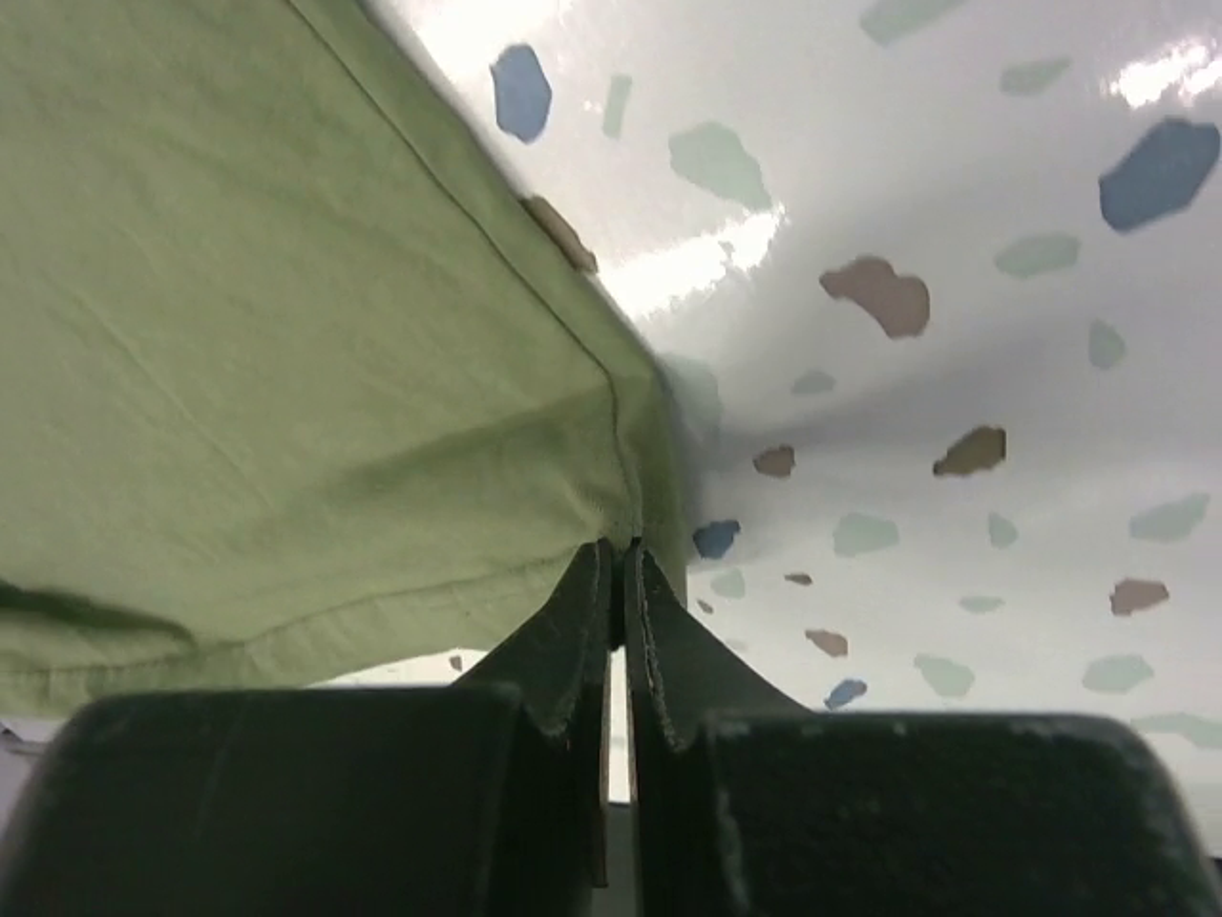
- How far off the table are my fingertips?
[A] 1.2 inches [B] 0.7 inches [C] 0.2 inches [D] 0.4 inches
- [A] 1.2 inches
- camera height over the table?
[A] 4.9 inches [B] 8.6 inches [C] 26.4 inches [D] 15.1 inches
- [A] 4.9 inches
